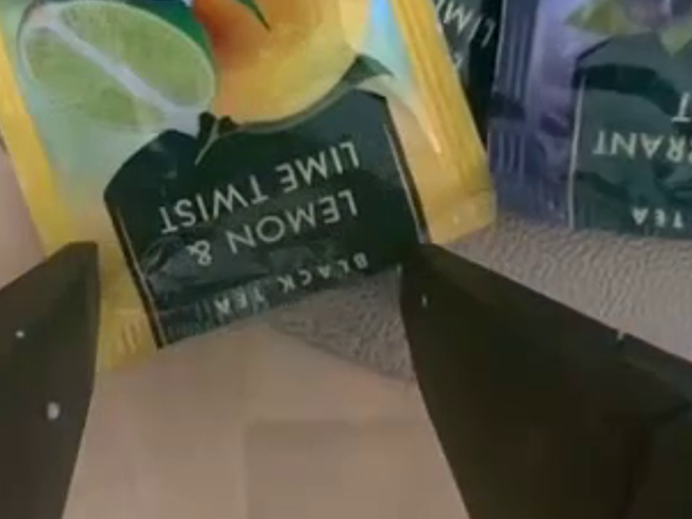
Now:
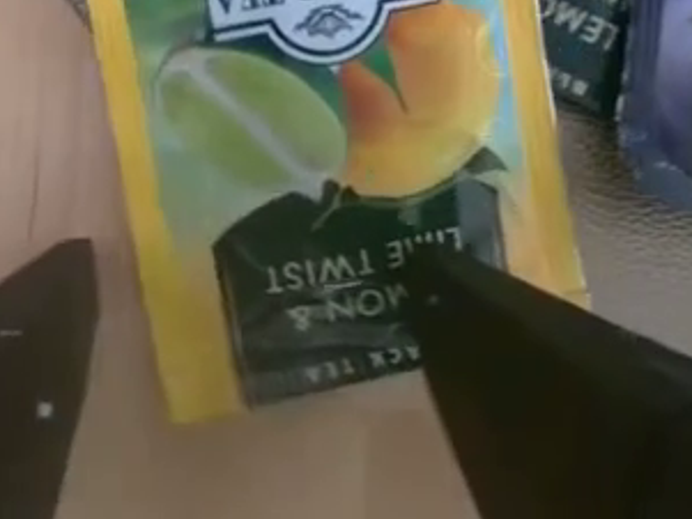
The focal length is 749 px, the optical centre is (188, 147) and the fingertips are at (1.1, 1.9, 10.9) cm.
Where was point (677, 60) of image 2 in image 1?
[549, 66]
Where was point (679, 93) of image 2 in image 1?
[551, 99]
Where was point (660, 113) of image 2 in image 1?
[532, 122]
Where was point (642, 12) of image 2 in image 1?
[516, 19]
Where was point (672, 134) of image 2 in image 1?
[542, 144]
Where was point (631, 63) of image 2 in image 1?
[501, 69]
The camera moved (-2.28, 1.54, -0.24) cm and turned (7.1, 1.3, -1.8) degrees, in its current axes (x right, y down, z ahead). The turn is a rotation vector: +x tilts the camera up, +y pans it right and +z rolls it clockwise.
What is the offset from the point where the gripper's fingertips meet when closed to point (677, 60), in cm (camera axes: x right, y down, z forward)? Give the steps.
In image 1: (549, 66)
Lens distortion: small
With the camera's turn undone = (549, 66) rotated by (-7.1, -1.3, 1.8) degrees = (528, 170)
Disparity in x = 528 - 677 = -149 px
Pixels from centre = 528 - 188 = 340 px
Depth = (focal length * move right - pixels from centre * move ahead) / disparity = (749 * (-2.28) - 340 * (-0.24)) / (-149) = (-1707.72 - (-81.6)) / (-149) = -1626.12 / (-149) = 10.9 cm
Right of the camera = (x - centre x) * depth / focal length = (677 - 188) * 10.9 / 749 = 7.1 cm
Down from the camera = (y - centre y) * depth / focal length = (60 - 147) * 10.9 / 749 = -1.3 cm
Offset = (right, down, depth) - fingertips = (7.1, -1.3, 10.9) - (1.1, 1.9, 10.9) = (6.0, -3.2, 0.0) cm
Is that point where the fingertips would close? no
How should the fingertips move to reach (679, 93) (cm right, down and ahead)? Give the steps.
In image 1: (551, 99)
Lens distortion: small
With the camera's turn undone = (551, 99) rotated by (-7.1, -1.3, 1.8) degrees = (530, 203)
Disparity in x = 530 - 679 = -149 px
Pixels from centre = 530 - 188 = 342 px
Depth = (focal length * move right - pixels from centre * move ahead) / disparity = (749 * (-2.28) - 342 * (-0.24)) / (-149) = (-1707.72 - (-82.08)) / (-149) = -1625.64 / (-149) = 10.9 cm
Right of the camera = (x - centre x) * depth / focal length = (679 - 188) * 10.9 / 749 = 7.1 cm
Down from the camera = (y - centre y) * depth / focal length = (93 - 147) * 10.9 / 749 = -0.8 cm
Offset = (right, down, depth) - fingertips = (7.1, -0.8, 10.9) - (1.1, 1.9, 10.9) = (6.0, -2.7, 0.0) cm
Is that point where the fingertips would close? no
